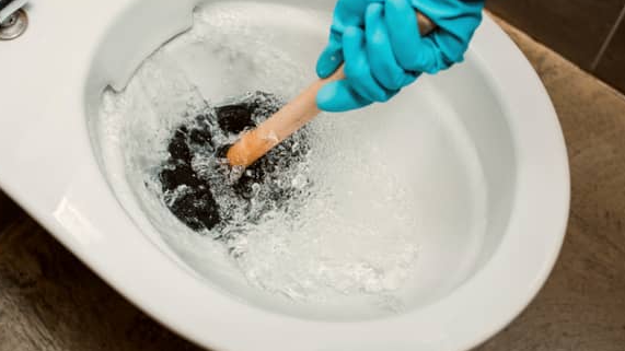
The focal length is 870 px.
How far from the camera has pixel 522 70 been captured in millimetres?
760

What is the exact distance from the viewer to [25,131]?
0.68 metres

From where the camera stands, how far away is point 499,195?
29.8 inches

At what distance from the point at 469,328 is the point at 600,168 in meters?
0.63

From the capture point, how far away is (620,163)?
1205mm

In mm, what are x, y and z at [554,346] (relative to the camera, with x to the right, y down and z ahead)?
(298, 210, 1090)

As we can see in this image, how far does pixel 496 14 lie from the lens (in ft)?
4.21

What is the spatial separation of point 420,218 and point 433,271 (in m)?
0.06

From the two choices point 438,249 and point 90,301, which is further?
point 90,301

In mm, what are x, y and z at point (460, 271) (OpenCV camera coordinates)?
(125, 82, 746)

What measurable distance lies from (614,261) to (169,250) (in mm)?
674

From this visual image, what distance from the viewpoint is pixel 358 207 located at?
82 centimetres

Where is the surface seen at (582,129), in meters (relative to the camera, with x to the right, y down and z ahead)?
(0.38, -0.06, 1.22)

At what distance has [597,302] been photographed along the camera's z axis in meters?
1.12

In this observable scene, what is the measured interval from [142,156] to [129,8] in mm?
135

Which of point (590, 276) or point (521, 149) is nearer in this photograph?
point (521, 149)

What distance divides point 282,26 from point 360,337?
35 centimetres

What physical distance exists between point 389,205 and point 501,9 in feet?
1.85

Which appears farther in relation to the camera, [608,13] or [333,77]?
[608,13]

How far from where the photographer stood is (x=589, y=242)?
1.15 metres

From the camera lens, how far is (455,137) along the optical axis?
82cm
